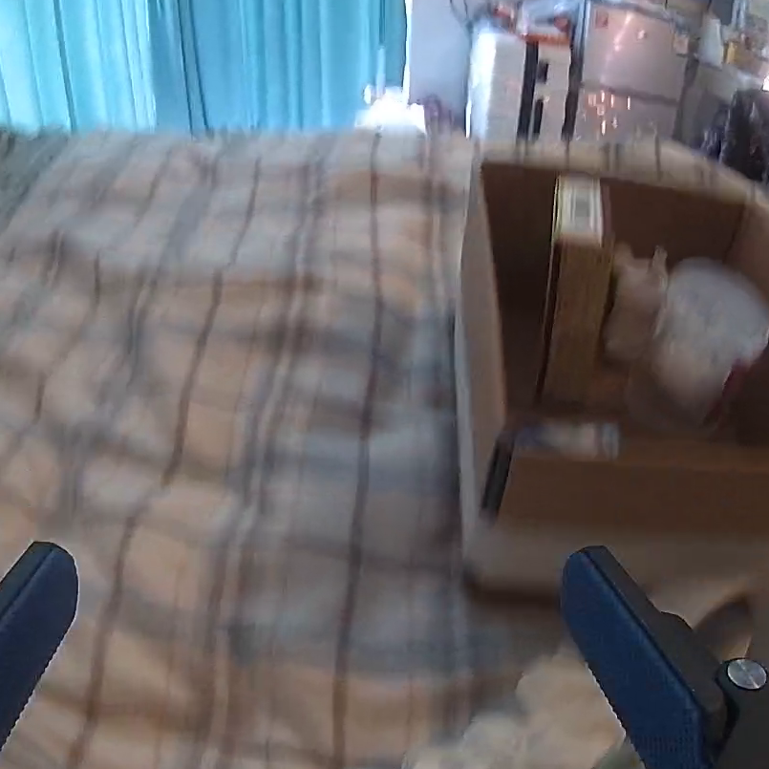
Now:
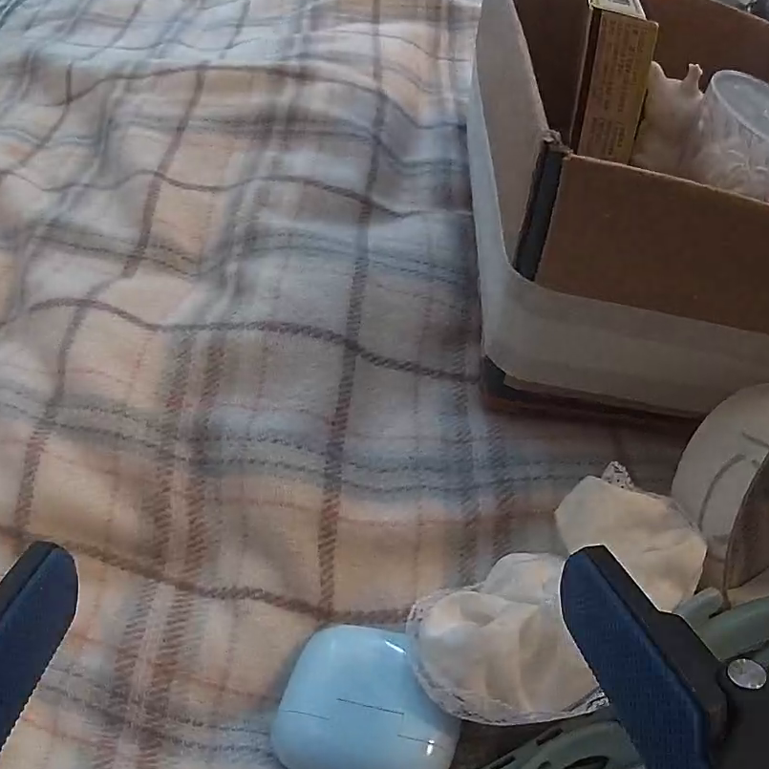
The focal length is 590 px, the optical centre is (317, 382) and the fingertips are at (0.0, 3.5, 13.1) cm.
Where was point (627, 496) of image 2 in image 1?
[569, 674]
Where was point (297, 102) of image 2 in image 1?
[304, 314]
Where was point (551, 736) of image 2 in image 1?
out of view
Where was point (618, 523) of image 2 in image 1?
[562, 694]
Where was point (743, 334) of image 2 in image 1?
[679, 537]
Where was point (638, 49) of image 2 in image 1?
[599, 272]
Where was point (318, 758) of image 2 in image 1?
out of view
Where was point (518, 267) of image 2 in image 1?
[482, 514]
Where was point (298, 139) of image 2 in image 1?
[306, 352]
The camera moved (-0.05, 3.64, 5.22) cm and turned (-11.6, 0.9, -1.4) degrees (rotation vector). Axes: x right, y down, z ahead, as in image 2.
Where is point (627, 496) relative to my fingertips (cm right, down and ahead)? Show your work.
Same point in image 1: (569, 674)
Lens distortion: too large to triangulate
Depth by eye ~ 14.9 cm
Right of the camera ~ 8.8 cm
Down from the camera ~ 3.2 cm
From the fingertips = (right, down, depth) - fingertips = (8.8, 3.2, 14.9) - (0.0, 3.5, 13.1) = (8.8, -0.3, 1.8) cm
Would closing now pinch that exact spot? no
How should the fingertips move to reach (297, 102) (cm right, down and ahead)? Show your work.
Same point in image 1: (304, 314)
Lens distortion: too large to triangulate
Depth by eye ~ 29.2 cm
Right of the camera ~ -1.1 cm
Down from the camera ~ -15.1 cm
From the fingertips = (right, down, depth) - fingertips = (-1.1, -15.1, 29.2) - (0.0, 3.5, 13.1) = (-1.1, -18.6, 16.1) cm
Would closing now pinch that exact spot? no
